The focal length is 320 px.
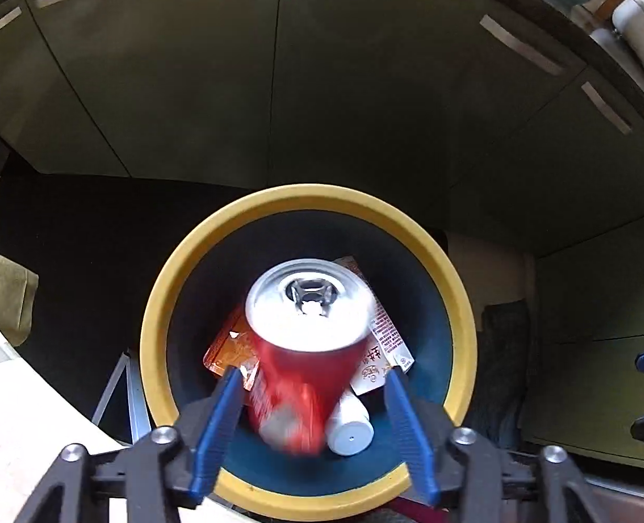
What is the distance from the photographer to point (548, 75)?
0.308 metres

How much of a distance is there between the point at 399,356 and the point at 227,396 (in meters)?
0.191

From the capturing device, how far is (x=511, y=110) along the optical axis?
0.405 m

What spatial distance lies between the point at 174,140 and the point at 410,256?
2.009ft

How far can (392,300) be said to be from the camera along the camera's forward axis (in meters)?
0.278

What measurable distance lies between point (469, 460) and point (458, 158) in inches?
24.07

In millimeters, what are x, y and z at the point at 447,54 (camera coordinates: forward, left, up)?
(343, -167, 281)

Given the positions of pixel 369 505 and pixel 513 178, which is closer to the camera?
pixel 369 505

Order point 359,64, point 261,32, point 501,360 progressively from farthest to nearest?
1. point 501,360
2. point 359,64
3. point 261,32

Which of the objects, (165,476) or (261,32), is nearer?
(165,476)

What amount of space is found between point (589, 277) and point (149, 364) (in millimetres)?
1022

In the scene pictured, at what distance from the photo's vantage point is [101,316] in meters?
0.724

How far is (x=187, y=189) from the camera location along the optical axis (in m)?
0.845

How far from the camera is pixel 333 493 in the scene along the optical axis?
178 millimetres

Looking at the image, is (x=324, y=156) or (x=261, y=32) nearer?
(x=261, y=32)

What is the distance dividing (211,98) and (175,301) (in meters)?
0.449

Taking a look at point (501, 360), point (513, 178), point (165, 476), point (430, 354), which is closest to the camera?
point (165, 476)

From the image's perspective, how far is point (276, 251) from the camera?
0.252 metres

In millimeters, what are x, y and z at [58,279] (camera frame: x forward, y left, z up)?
(721, 779, -29)

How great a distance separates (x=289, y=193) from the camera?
215 millimetres

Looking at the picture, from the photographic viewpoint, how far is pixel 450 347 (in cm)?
22.3

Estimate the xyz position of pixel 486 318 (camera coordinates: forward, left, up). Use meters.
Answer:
(0.933, -0.533, -0.173)

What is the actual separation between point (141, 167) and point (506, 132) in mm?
844
